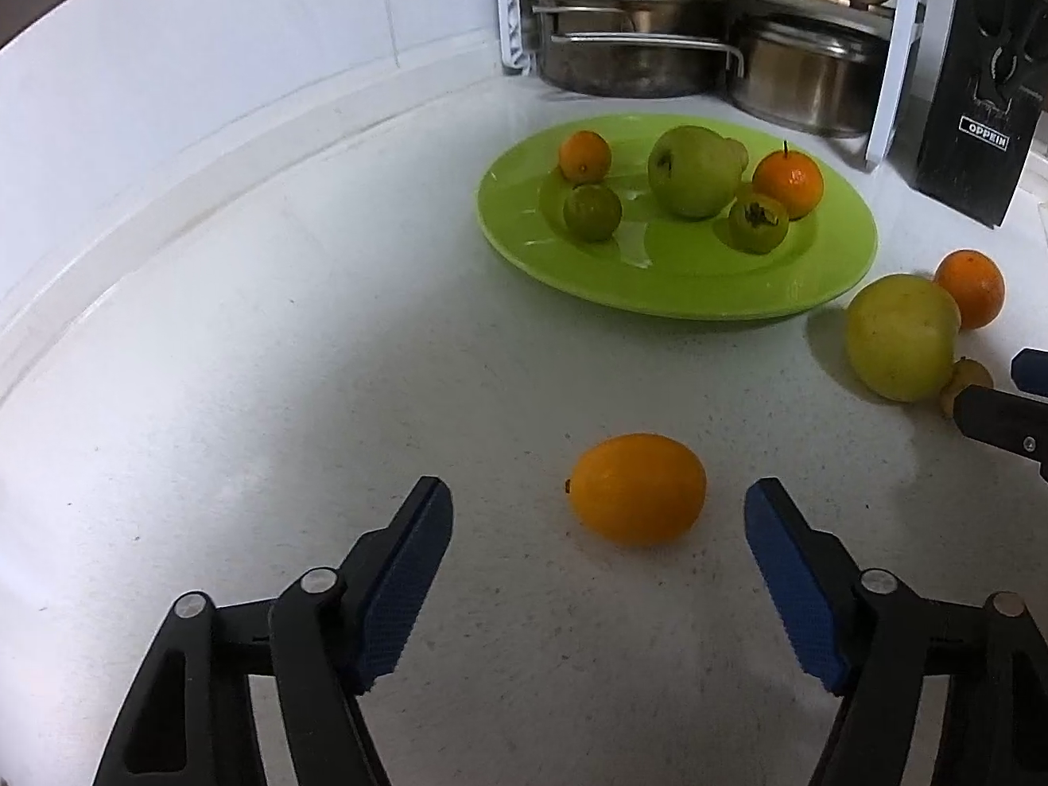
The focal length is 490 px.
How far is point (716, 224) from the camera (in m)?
0.248
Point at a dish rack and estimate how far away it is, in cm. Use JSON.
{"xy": [894, 79], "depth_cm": 25.4}
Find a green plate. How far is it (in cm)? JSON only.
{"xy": [683, 286], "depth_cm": 19.9}
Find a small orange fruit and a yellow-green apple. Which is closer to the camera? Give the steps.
Small orange fruit: at (638, 489), depth ≈ 12.6 cm
Yellow-green apple: at (902, 334), depth ≈ 14.9 cm
Comparison: 12.6 < 14.9
Closer: small orange fruit
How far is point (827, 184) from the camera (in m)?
0.266
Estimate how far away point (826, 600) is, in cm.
6.6
